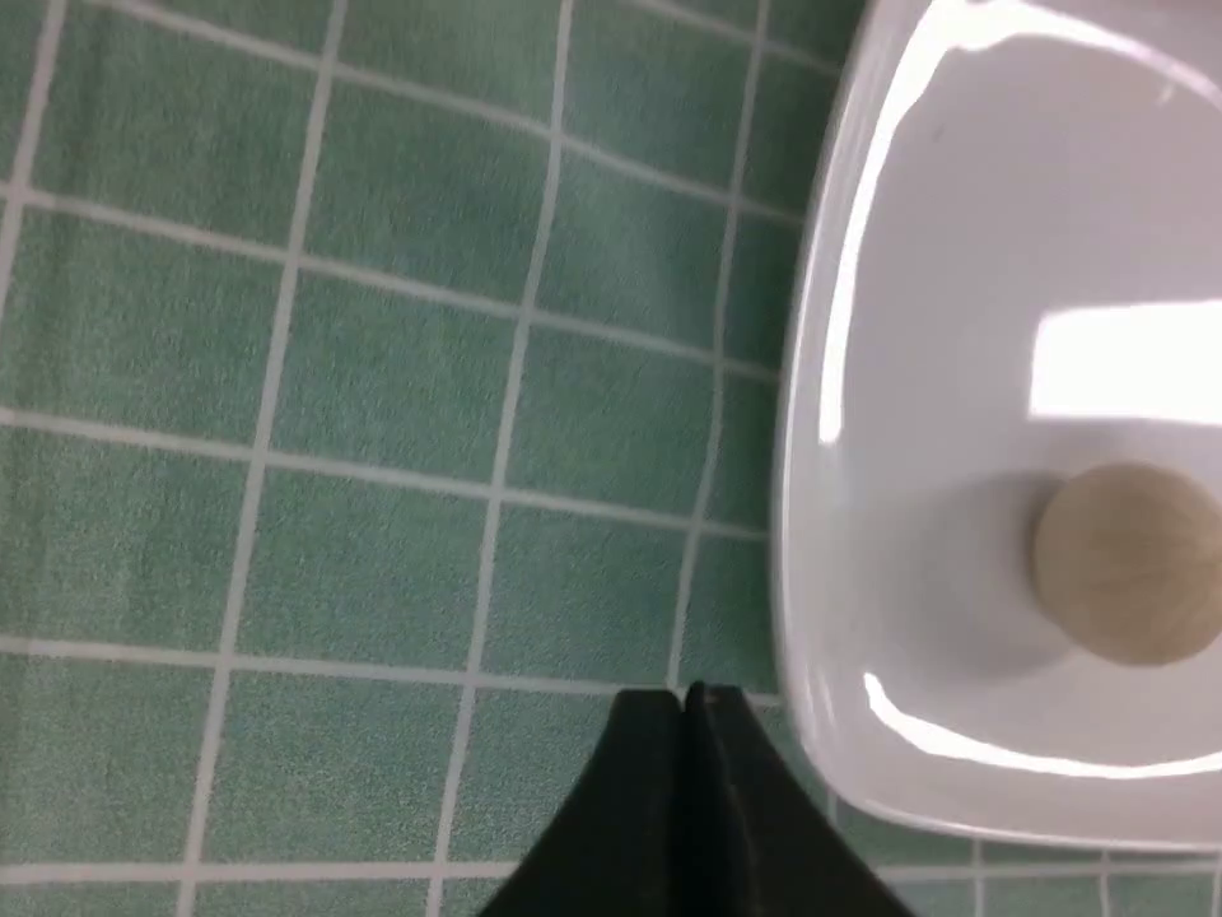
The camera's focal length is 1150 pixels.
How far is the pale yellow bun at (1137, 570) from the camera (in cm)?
27.6
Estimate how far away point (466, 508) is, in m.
0.237
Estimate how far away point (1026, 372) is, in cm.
29.5
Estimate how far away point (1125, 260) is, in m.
0.312
